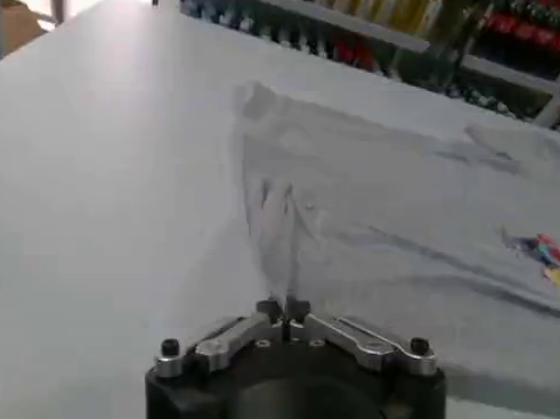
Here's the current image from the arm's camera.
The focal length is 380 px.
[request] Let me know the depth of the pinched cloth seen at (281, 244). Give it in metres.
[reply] 0.263 m
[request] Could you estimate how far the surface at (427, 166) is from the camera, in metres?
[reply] 0.431 m
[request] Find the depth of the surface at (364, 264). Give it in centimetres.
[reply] 27.2 cm
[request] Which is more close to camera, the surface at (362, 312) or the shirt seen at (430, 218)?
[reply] The surface at (362, 312)
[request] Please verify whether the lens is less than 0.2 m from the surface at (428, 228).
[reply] Nope
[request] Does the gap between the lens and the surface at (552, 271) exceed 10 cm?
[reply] Yep
